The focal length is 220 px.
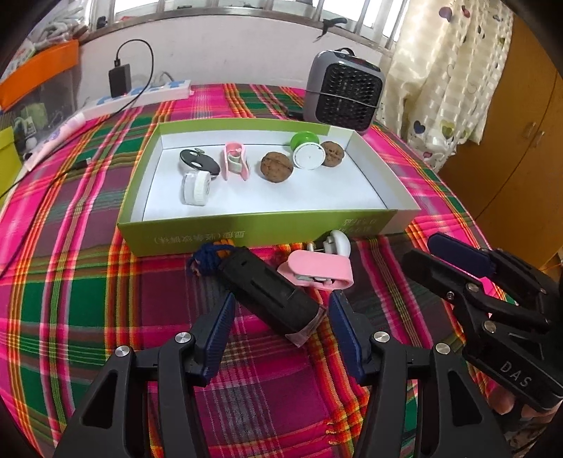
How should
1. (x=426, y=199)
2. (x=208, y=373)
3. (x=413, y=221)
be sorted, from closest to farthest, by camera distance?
1. (x=208, y=373)
2. (x=413, y=221)
3. (x=426, y=199)

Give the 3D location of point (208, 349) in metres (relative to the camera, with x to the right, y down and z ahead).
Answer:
(-0.028, 0.042, 0.071)

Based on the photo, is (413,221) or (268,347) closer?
(268,347)

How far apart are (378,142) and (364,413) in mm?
392

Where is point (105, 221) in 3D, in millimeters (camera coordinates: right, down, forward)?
(-150, -15, 139)

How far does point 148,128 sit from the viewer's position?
0.773ft

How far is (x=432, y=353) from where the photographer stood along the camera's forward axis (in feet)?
0.195

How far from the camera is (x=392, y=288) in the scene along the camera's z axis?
0.516 feet

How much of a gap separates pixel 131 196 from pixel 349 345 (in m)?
0.158

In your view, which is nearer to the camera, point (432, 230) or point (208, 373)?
point (208, 373)

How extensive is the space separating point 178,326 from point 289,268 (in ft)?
0.257

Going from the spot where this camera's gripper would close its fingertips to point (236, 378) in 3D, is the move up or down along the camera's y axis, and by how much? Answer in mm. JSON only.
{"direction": "down", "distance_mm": 43}

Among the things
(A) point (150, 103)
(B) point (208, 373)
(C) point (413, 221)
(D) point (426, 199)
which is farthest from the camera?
(A) point (150, 103)

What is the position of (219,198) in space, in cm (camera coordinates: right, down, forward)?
(-5.2, -3.5, 17.6)

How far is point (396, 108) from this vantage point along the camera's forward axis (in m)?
0.565

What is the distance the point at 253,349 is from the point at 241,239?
70 mm

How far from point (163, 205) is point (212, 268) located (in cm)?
8.1

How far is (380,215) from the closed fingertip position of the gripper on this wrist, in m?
0.100

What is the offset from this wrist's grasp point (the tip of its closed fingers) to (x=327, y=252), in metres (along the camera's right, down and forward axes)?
(0.032, -0.026, 0.016)

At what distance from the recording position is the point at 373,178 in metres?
0.229

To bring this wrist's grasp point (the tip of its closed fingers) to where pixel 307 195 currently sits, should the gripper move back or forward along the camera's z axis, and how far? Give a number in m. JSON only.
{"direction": "forward", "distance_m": 0.069}

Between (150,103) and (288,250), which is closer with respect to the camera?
(288,250)

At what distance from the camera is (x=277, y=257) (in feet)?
0.504

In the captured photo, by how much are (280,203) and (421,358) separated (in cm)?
15.6

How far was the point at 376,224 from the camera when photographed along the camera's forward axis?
6.64 inches

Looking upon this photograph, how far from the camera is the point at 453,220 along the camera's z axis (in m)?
0.245

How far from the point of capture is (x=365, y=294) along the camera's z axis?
149mm
